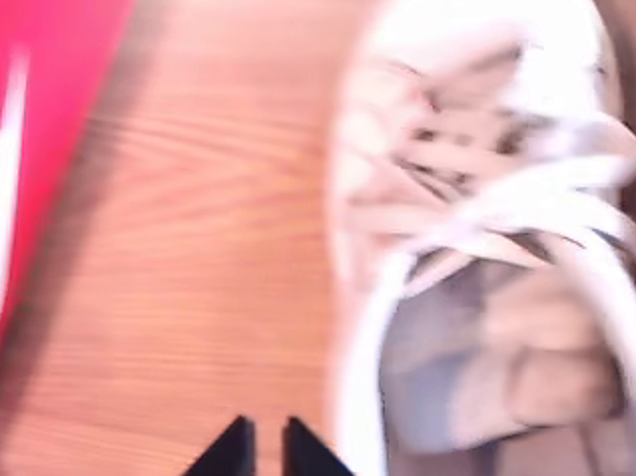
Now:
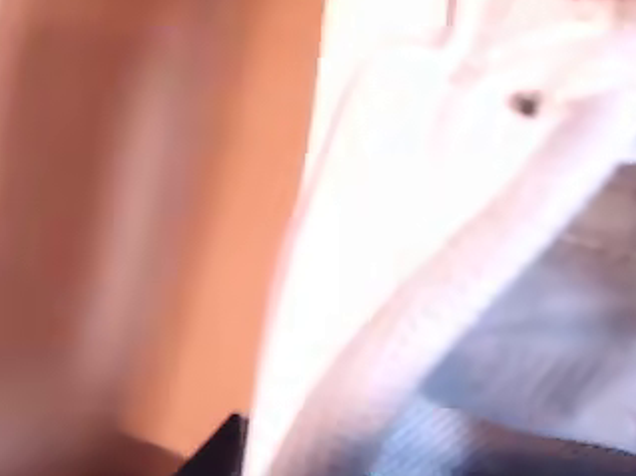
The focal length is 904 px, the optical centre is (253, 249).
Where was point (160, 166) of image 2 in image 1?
out of view
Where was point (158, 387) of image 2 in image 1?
out of view
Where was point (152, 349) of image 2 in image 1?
out of view
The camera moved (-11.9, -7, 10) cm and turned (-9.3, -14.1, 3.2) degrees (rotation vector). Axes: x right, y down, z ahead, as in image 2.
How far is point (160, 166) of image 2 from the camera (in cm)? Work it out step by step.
Match in image 1: out of view, so can't triangulate
Estimated depth ≈ 41.8 cm
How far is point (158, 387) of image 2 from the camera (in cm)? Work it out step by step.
Match in image 1: out of view, so can't triangulate
Estimated depth ≈ 40.4 cm
